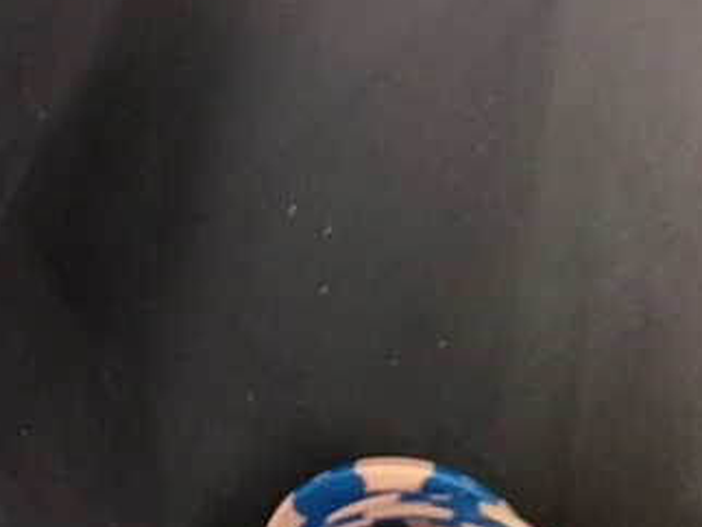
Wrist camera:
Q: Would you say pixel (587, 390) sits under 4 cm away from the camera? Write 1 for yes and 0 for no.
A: 0
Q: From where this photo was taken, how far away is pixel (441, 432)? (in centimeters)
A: roughly 9.6 cm
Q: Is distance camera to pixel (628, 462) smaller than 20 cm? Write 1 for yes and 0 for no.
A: 1
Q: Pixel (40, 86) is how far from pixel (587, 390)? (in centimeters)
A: roughly 8.3 cm
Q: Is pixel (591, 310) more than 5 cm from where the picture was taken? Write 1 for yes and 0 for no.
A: 1
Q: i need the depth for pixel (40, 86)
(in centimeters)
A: roughly 9.3 cm
